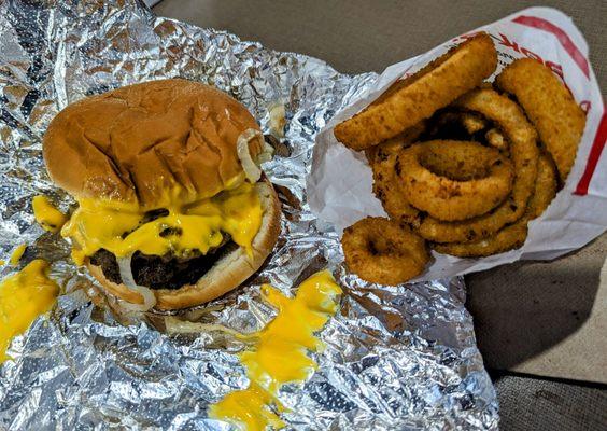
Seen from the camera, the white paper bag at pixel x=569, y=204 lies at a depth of 37.9 centimeters.
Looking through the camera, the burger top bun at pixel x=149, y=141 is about 40.7 centimeters away.
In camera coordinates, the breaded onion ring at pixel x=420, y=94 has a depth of 37.2 centimeters.
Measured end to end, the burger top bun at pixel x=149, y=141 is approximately 10.8 centimeters.
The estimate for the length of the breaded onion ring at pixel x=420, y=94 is 8.1 centimeters.
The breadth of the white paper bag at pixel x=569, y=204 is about 14.4 centimeters.
